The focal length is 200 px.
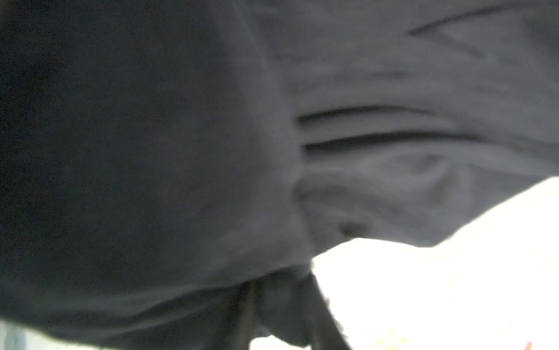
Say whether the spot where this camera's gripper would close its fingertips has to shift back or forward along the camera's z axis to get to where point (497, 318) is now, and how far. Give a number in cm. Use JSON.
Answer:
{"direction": "forward", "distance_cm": 1.9}

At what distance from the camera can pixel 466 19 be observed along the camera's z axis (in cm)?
7.7

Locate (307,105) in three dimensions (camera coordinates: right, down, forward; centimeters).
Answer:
(1.1, -2.6, 7.7)

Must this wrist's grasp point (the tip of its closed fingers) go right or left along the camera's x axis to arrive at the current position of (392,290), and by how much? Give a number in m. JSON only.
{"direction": "right", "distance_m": 0.061}

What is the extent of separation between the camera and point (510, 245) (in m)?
0.11

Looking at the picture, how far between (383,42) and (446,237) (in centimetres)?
9.3

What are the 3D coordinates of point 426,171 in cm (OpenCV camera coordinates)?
(6.8, -0.1, 9.0)

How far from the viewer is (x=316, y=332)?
0.06 m

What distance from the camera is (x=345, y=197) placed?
0.09 m

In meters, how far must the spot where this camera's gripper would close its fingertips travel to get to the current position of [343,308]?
0.04

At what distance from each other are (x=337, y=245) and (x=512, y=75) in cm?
10.1

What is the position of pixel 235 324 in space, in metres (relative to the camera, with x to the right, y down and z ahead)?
(-0.015, 0.047, 0.066)

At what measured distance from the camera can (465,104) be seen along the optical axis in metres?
0.08

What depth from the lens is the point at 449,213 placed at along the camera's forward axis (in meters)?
0.10

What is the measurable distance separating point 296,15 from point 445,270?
13.6cm

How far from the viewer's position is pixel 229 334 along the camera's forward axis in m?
0.06

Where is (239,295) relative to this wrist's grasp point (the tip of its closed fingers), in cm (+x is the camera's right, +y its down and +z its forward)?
(-1.7, -0.1, -0.7)

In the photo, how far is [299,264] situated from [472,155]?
9.1 cm

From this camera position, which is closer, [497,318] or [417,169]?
[417,169]

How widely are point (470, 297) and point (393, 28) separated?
0.447 ft

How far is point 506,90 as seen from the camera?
0.08m

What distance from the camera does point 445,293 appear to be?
0.353 ft
